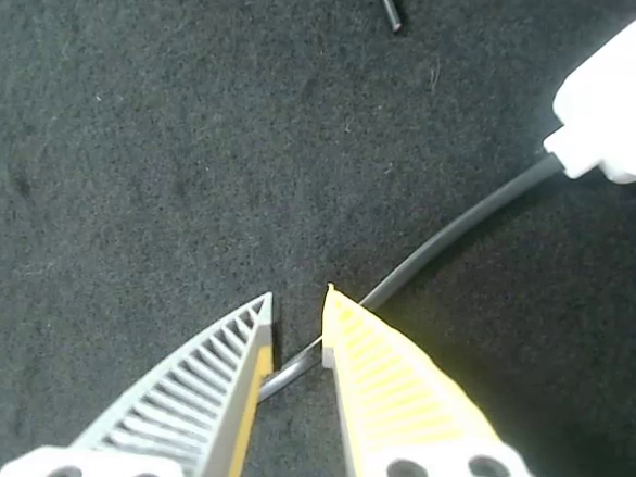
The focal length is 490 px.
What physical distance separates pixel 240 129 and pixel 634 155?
102 mm

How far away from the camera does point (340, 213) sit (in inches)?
5.55

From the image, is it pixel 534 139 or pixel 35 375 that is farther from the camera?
pixel 35 375

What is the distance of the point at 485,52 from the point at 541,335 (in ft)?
0.244

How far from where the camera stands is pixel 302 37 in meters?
0.146

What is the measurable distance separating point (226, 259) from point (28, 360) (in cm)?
8.2

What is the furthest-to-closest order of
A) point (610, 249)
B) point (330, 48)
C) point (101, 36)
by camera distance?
point (101, 36), point (330, 48), point (610, 249)

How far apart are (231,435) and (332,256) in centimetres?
6.3

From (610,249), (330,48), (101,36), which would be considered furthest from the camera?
(101,36)

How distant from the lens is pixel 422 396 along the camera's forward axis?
8.9 cm

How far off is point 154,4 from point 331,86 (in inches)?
2.69

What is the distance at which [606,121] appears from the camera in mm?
106

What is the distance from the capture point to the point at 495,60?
0.131m

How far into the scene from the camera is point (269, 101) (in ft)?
0.486

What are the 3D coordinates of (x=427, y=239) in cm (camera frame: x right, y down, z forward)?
(2.9, 0.0, 13.4)

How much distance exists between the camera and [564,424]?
0.124 m

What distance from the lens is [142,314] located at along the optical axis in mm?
157

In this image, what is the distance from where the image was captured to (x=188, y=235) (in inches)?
6.05

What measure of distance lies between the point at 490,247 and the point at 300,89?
7.0 centimetres

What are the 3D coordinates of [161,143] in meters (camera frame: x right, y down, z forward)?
(-0.051, -0.030, 0.157)

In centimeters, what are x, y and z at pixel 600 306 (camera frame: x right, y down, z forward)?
(6.8, 1.7, 12.3)

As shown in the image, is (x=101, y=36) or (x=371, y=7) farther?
(x=101, y=36)
